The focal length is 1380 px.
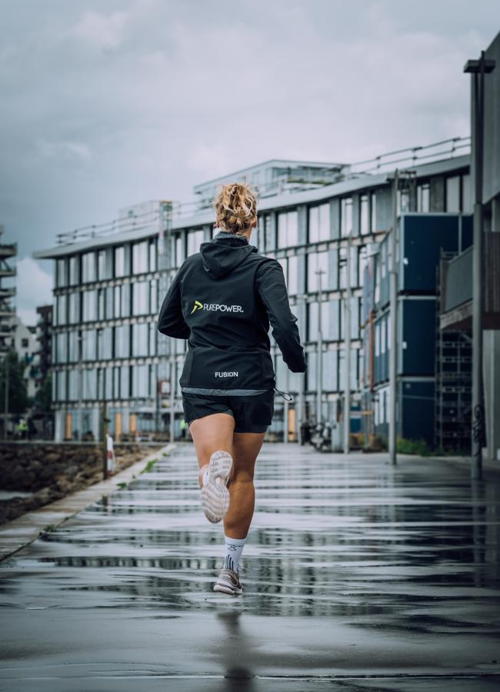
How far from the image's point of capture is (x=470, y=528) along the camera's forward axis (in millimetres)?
12562

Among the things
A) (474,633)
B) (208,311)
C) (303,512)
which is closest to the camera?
(474,633)

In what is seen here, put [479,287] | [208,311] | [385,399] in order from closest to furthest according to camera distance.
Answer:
[208,311] → [479,287] → [385,399]

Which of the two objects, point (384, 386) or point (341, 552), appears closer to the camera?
point (341, 552)

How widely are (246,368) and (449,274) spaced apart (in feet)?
105

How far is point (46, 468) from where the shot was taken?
53.7m

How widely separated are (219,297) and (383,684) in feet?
9.09

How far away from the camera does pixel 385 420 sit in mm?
60844

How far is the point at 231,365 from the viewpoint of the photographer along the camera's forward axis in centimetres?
690

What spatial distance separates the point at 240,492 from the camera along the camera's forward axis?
708 cm

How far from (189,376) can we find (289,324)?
579 millimetres

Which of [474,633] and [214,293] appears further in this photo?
[214,293]

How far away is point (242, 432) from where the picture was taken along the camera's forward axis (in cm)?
698

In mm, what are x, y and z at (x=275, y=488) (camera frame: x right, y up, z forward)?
(381, -2175, 21078)

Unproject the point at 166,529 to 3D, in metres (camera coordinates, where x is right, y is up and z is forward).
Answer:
(-0.75, -1.64, 12.38)

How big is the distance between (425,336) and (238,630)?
51449 mm

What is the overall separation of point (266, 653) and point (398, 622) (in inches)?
41.8

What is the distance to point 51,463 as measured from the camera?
205ft

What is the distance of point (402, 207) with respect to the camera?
78812mm

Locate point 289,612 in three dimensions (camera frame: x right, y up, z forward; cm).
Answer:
(19, -128, 664)

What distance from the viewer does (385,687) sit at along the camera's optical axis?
464 cm

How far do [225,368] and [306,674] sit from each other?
2.27m

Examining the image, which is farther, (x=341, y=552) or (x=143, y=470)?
(x=143, y=470)
